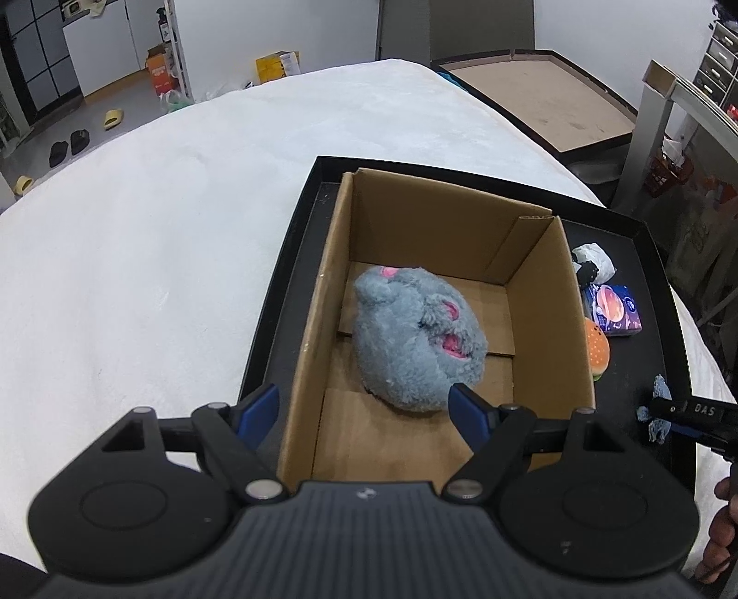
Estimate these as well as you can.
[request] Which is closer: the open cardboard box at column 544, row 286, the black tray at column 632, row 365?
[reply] The open cardboard box
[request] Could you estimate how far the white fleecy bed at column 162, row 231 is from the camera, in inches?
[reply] ~12.3in
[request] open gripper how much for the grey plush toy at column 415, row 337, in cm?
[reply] ~8.1cm
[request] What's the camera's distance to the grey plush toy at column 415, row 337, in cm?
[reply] ~18.1cm
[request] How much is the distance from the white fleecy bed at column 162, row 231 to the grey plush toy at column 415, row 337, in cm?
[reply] ~29.0cm
